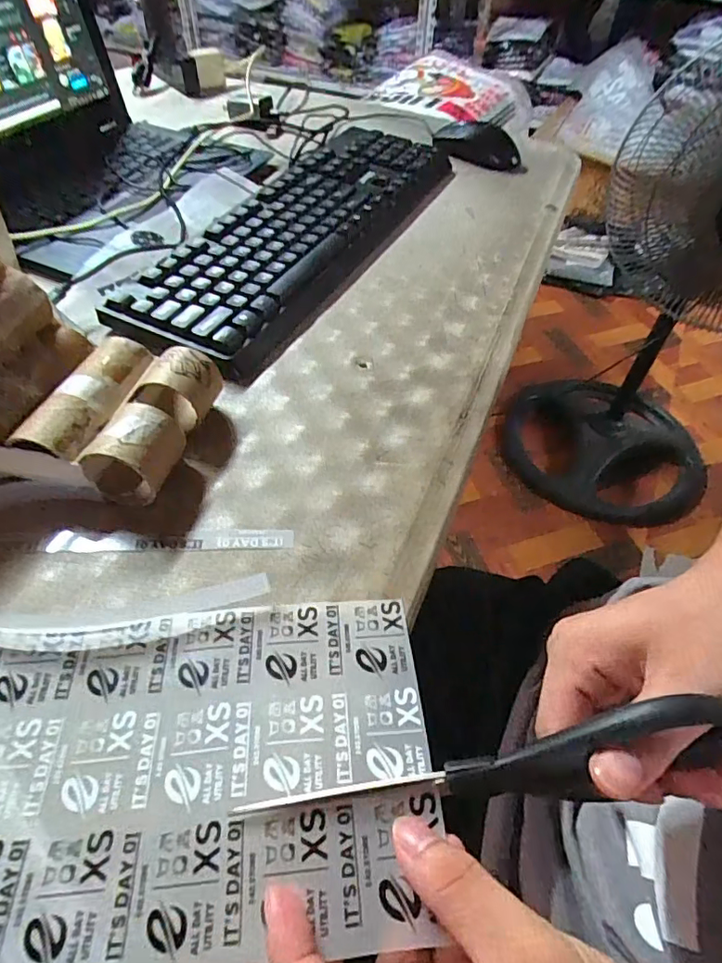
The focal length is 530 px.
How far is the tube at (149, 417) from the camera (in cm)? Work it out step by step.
Endpoints: (209, 358), (104, 496)
True size ≈ 10.7 cm
Size in pixels = √((209 - 104)² + (496 - 358)²) = 173 px
Distance = focal length · true size / size in pixels = 530 · 10.7 / 173 = 32.8 cm
